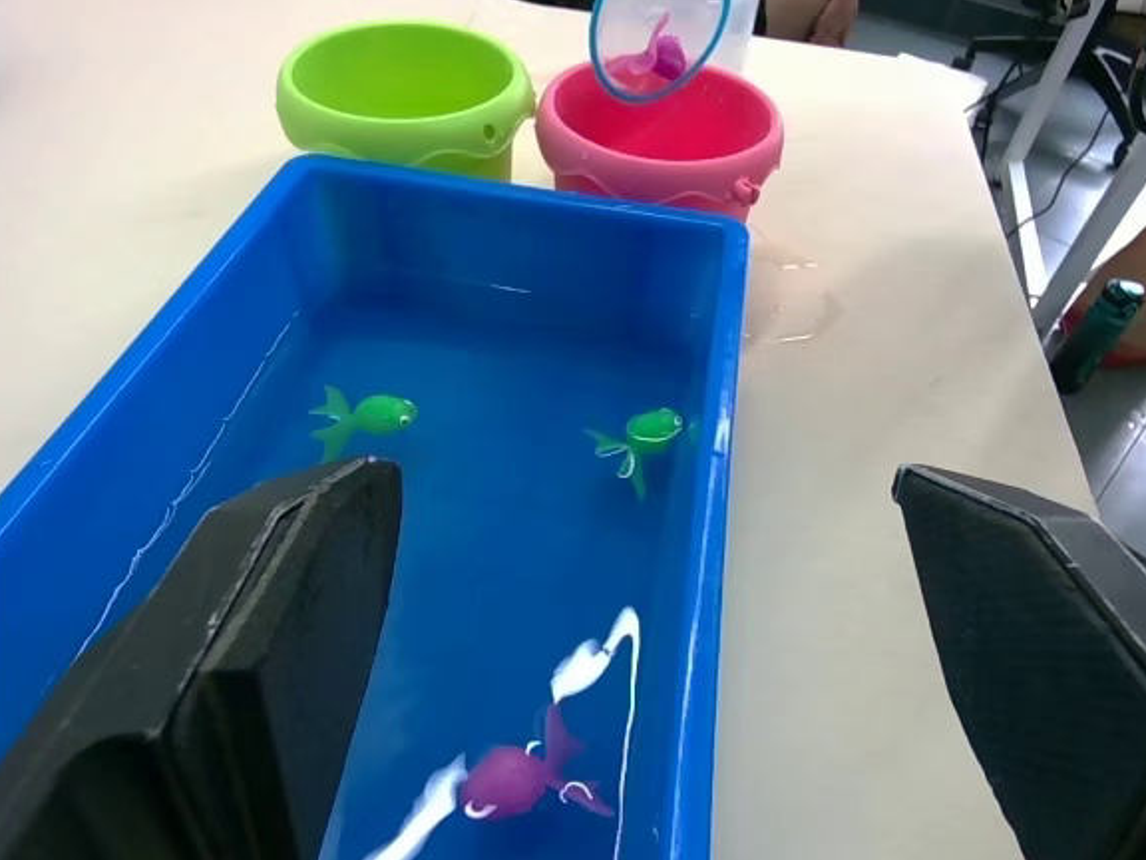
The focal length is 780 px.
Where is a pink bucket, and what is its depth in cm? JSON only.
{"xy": [655, 162], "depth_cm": 33.3}
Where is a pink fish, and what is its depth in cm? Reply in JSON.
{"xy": [504, 785], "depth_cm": 20.4}
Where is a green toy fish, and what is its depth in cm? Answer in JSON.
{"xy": [651, 430], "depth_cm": 30.0}
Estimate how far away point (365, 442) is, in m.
0.296
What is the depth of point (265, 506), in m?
0.072
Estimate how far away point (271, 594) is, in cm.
6.3
